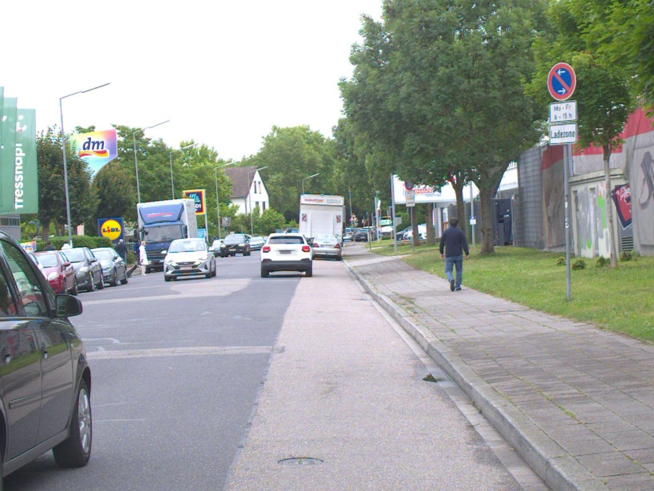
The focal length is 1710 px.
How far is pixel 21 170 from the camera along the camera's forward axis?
58989mm

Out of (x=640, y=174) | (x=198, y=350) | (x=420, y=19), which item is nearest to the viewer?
(x=198, y=350)

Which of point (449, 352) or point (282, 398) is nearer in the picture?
point (282, 398)

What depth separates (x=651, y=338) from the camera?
1907cm

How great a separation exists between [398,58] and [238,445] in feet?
163

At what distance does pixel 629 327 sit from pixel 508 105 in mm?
37260

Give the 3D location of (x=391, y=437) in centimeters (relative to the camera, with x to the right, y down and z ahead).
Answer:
(48, 142, 1269)

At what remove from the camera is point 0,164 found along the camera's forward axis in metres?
55.8

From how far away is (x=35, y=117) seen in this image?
6311 cm

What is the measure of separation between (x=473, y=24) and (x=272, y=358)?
129 feet

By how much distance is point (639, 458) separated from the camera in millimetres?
10239

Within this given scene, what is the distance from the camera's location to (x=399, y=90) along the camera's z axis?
58641 mm

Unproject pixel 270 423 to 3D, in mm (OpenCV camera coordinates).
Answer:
(-455, 1406, 13647)

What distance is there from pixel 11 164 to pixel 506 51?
56.1 ft

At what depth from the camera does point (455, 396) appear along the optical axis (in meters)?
16.2

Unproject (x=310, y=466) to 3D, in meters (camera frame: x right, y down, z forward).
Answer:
(-0.11, 1.44, 11.21)

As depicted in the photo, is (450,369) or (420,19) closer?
(450,369)

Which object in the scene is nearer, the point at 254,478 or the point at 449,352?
the point at 254,478

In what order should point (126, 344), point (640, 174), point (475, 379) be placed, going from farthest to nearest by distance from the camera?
point (640, 174) > point (126, 344) > point (475, 379)

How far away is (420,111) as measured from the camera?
57.8 metres

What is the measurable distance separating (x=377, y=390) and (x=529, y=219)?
60629mm

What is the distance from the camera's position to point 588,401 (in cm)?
1349

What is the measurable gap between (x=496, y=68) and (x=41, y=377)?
50427 millimetres
